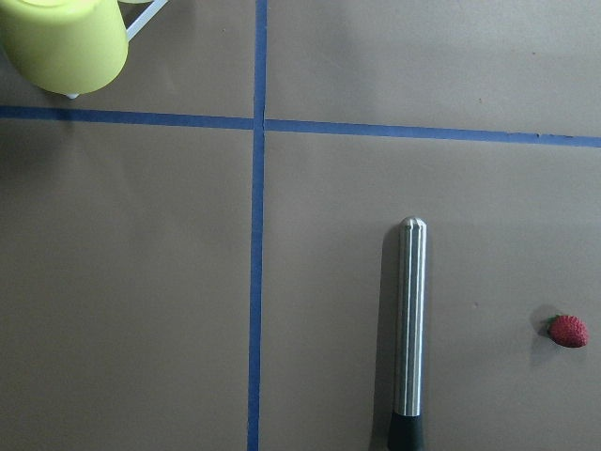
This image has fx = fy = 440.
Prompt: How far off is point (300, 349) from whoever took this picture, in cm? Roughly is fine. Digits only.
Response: 39

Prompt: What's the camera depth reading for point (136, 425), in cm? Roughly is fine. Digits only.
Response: 37

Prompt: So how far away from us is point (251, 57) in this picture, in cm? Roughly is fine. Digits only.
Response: 38

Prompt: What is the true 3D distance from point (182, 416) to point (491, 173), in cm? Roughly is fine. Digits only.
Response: 35

